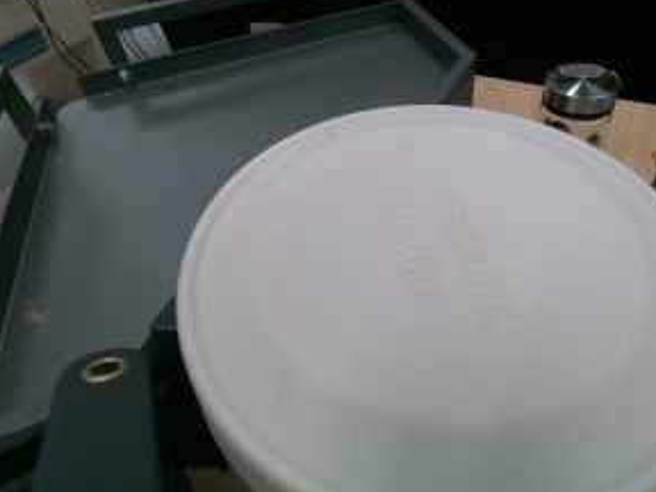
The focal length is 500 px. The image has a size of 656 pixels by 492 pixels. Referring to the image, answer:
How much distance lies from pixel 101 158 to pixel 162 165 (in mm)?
48

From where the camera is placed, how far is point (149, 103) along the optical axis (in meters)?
0.385

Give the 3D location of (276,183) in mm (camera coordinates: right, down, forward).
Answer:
(-9, -11, 86)

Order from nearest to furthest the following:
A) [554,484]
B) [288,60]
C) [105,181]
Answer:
1. [554,484]
2. [105,181]
3. [288,60]

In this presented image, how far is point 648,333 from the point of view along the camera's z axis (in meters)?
0.063

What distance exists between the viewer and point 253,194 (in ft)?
0.277

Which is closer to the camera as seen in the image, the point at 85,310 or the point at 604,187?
the point at 604,187

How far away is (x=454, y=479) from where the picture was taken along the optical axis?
0.177 feet

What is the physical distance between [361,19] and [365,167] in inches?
14.81

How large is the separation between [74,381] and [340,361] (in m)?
0.041

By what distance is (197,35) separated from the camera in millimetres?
1552

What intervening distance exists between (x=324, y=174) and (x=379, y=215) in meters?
0.013

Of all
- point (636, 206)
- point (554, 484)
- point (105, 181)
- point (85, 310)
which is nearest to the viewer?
point (554, 484)

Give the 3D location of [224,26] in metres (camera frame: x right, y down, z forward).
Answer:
(-0.317, -0.677, 1.528)

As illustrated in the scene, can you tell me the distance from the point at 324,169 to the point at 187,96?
1.090 feet

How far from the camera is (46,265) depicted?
276mm

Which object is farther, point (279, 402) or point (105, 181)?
point (105, 181)

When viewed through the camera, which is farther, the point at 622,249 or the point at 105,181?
the point at 105,181

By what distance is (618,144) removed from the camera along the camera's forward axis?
0.463m

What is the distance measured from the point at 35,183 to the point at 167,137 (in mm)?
87

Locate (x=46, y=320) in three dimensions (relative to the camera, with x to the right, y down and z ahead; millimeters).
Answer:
(-138, 36, 250)

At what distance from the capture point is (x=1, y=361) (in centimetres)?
23.6

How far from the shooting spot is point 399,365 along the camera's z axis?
63 millimetres
